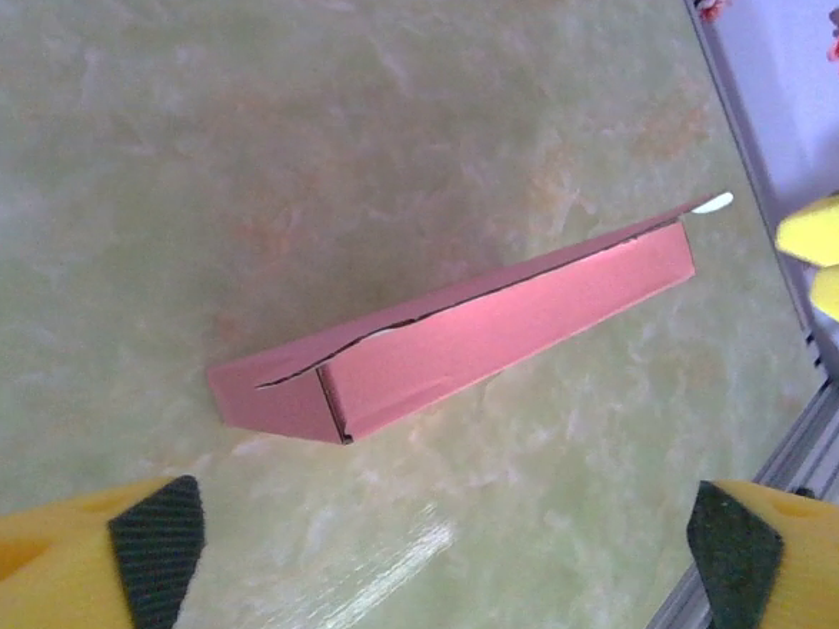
- how much do we shift the wrist sideways to center the fingers on the paper box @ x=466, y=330
- Close to 0.3 inches to the right.
- how much further does the gripper need to advance to be level with the paper box
- The paper box is 3.4 inches ahead.
